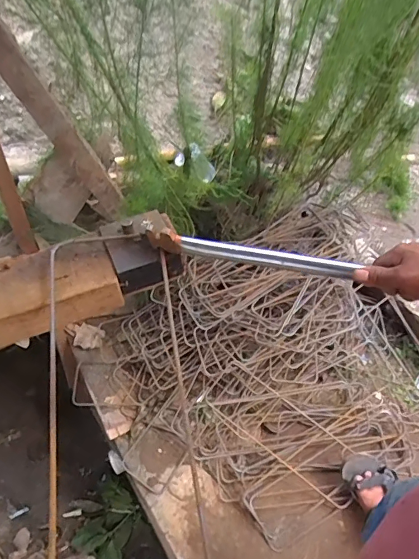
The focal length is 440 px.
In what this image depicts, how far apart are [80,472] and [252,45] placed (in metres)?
1.59

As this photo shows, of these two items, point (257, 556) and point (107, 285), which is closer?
point (107, 285)

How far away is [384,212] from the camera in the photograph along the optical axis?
1625 mm

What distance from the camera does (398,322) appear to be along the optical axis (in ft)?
4.09

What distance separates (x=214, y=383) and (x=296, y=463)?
322mm

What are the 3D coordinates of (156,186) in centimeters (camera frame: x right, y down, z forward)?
(-13.1, -23.1, 109.7)

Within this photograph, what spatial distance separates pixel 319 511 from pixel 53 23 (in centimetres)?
132.1

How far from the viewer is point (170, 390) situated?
1.35 metres

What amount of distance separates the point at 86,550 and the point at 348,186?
1.58 m

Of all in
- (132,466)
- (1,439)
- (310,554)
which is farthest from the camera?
(1,439)

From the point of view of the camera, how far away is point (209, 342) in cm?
129.2

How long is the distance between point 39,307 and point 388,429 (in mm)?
1098

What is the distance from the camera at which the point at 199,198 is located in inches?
52.39

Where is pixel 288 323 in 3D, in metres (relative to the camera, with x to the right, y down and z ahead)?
(0.235, 0.130, 1.315)

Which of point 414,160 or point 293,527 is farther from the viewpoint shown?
point 414,160

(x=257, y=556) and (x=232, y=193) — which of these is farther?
(x=232, y=193)

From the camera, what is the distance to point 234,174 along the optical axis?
4.545 ft

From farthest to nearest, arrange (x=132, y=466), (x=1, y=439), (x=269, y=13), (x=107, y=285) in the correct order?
(x=1, y=439) → (x=132, y=466) → (x=269, y=13) → (x=107, y=285)

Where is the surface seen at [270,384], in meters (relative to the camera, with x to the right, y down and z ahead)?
(0.182, 0.311, 1.315)

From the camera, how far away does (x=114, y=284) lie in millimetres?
583

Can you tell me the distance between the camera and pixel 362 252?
142.7 cm

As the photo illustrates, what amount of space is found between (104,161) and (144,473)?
85.7cm

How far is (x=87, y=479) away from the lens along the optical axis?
5.622 feet
